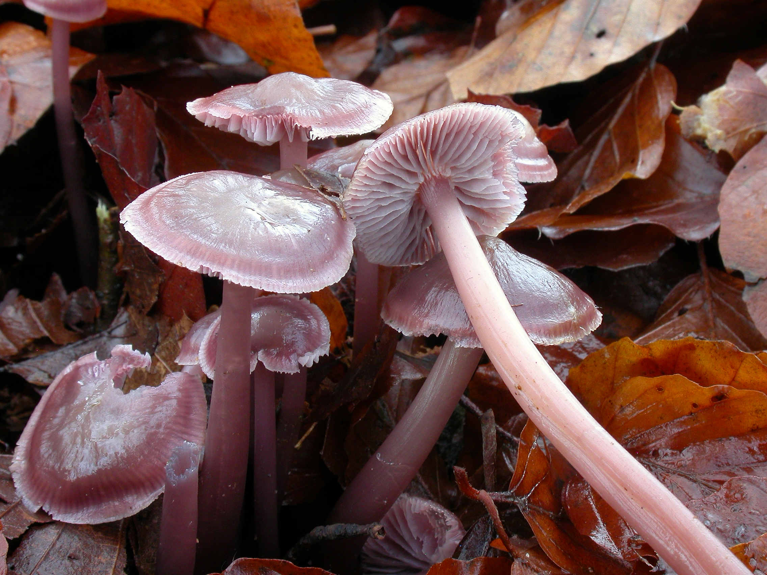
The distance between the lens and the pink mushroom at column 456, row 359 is 14.1 cm.
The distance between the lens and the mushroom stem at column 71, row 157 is 19.1 cm.
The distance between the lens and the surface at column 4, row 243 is 19.4 cm.
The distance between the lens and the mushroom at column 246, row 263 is 11.1 cm.
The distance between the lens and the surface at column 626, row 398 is 14.2 cm.
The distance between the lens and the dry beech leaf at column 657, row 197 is 18.8 cm.
